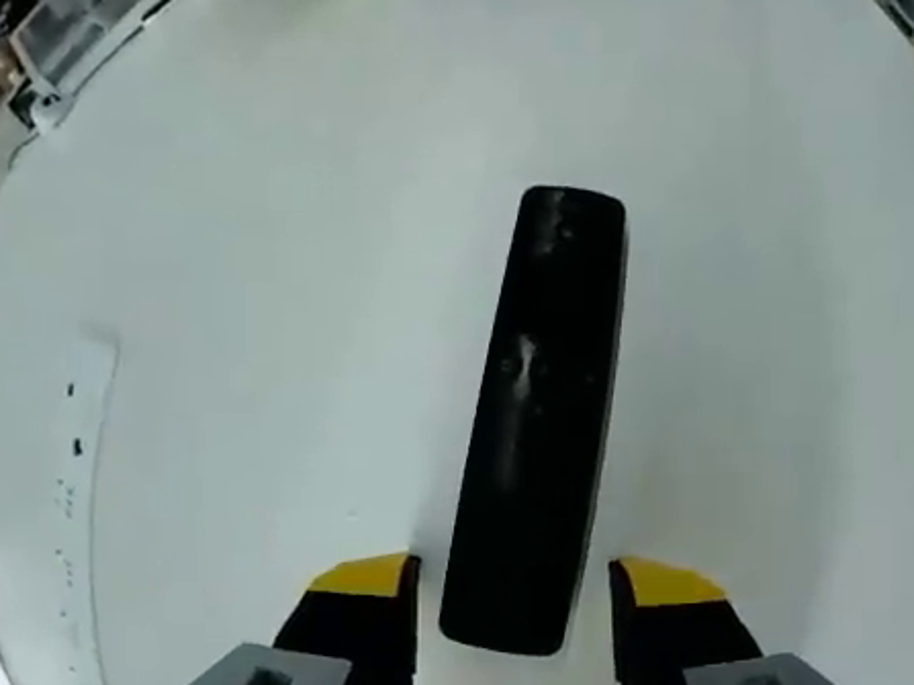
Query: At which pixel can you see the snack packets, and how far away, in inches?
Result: no snack packets in this image
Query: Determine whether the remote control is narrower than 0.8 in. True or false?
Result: false
